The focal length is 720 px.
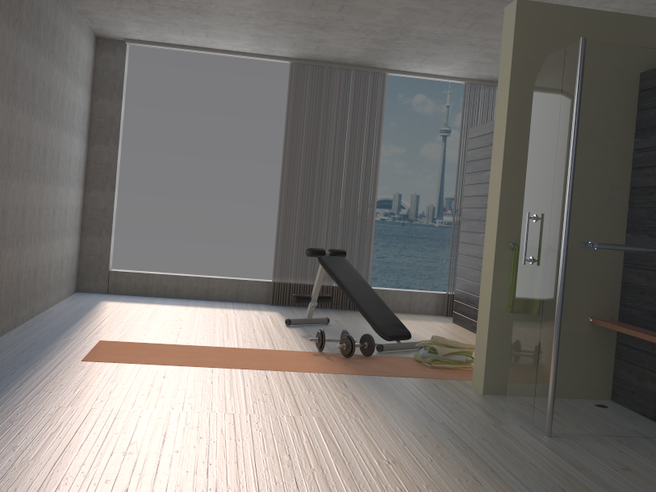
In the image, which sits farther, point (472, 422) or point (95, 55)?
point (95, 55)

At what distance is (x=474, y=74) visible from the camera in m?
7.95

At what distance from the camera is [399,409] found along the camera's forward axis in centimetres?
404

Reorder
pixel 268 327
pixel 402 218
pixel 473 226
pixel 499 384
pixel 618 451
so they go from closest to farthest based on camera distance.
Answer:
pixel 618 451 → pixel 499 384 → pixel 268 327 → pixel 473 226 → pixel 402 218

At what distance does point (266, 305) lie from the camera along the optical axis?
804cm

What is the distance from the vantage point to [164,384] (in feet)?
13.6

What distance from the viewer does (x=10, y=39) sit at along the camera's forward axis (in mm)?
4721

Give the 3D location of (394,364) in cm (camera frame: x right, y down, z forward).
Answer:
(49, 87, 530)

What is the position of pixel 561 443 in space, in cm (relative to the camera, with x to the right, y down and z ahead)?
(119, 100, 365)

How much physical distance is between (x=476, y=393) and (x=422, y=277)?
33.5 m

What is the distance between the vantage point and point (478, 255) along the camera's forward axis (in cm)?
724

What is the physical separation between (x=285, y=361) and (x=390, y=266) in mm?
33604

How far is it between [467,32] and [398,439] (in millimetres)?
4054

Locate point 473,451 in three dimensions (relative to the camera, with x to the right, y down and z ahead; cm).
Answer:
(68, 97, 339)

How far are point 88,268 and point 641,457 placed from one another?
19.7ft

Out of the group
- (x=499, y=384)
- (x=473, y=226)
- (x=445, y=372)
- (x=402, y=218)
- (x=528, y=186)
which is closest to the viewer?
(x=528, y=186)

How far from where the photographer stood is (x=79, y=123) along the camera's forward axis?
7172 millimetres

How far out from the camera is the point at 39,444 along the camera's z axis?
3.00 metres

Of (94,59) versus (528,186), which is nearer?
(528,186)

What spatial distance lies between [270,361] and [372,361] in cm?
79

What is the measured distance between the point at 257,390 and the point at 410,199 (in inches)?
1352

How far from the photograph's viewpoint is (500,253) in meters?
4.54

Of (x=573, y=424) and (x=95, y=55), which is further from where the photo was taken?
(x=95, y=55)
